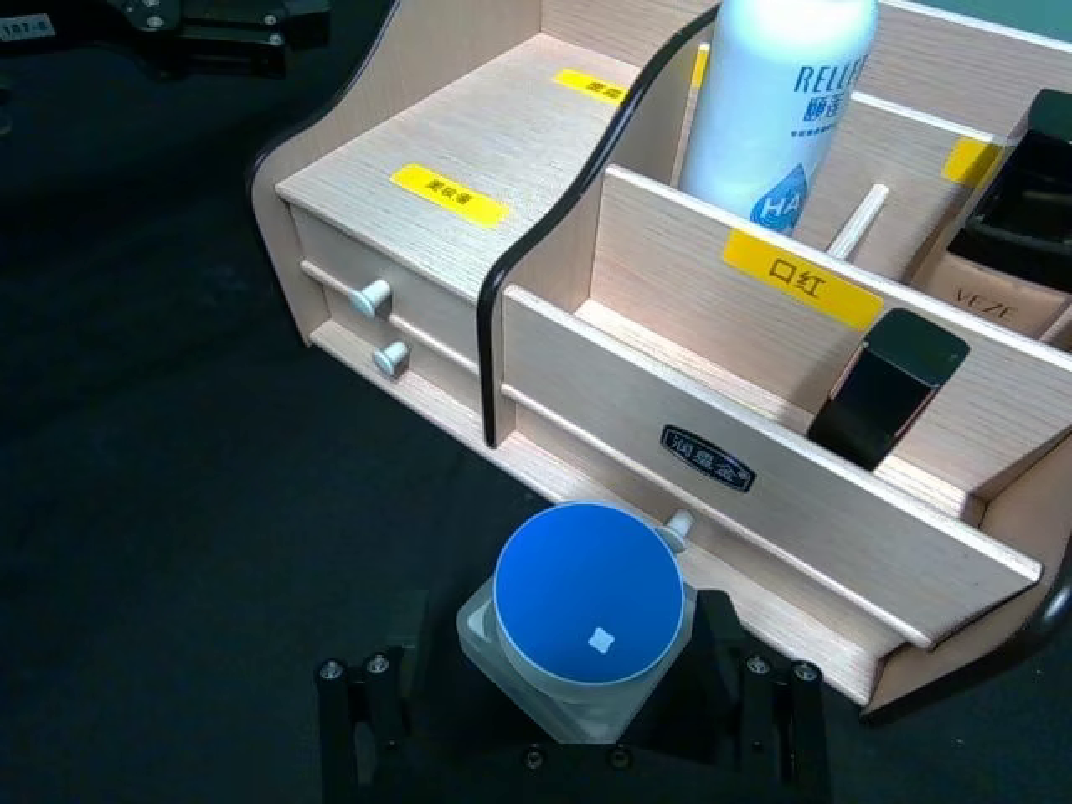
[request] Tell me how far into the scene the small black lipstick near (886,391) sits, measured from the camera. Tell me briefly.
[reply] Maybe 6.1 inches.
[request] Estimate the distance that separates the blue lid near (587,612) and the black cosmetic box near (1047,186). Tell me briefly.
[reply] About 6.6 inches.
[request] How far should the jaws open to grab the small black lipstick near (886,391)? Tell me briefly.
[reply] Just about 0.7 inches.
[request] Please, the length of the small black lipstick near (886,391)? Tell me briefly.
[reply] around 1.6 inches
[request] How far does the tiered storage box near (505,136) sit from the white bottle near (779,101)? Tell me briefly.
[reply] Somewhere around 4.9 inches.
